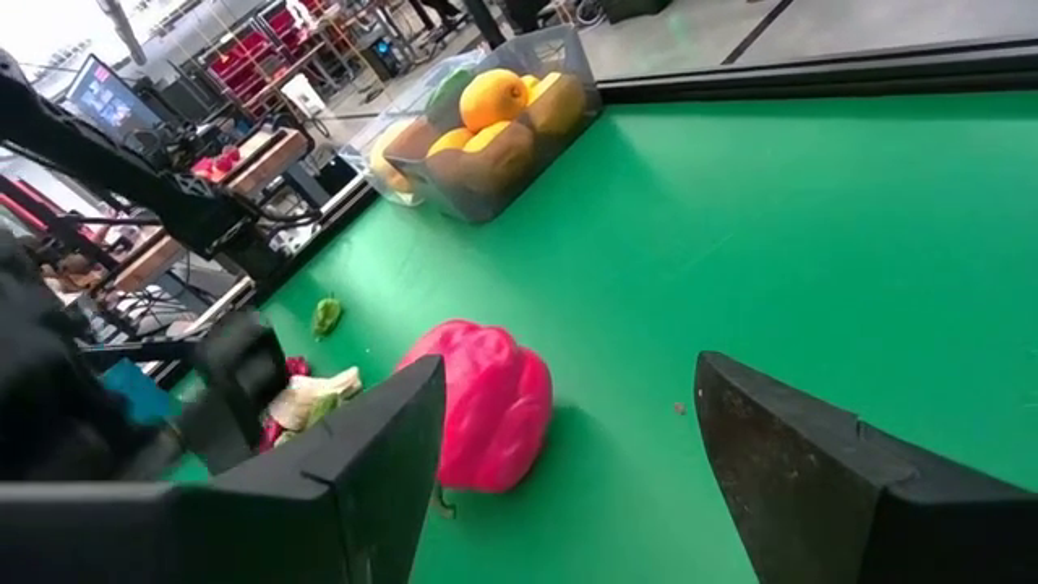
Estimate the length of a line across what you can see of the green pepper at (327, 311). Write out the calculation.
Actual span ≈ 4.4 cm
Edges: (319, 338), (333, 296)
Apparent span = √((333 - 319)² + (338 - 296)²) = 44 px
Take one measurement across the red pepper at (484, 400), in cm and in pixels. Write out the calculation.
Actual span ≈ 8.4 cm
Edges: (455, 320), (515, 483)
Apparent span = √((515 - 455)² + (483 - 320)²) = 174 px
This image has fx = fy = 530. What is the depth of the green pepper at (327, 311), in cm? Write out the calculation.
Distance from the camera = focal length × actual span / apparent span = 530 × 4.4 / 44 = 53.0 cm
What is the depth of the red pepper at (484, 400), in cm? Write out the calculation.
Distance from the camera = focal length × actual span / apparent span = 530 × 8.4 / 174 = 25.6 cm
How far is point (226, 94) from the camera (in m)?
3.98
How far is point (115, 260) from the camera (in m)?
1.74
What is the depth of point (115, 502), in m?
0.04
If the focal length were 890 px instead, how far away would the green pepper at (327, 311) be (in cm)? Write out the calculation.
Distance from the camera = focal length × actual span / apparent span = 890 × 4.4 / 44 = 89.0 cm
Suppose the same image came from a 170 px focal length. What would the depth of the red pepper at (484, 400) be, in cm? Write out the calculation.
Distance from the camera = focal length × actual span / apparent span = 170 × 8.4 / 174 = 8.2 cm
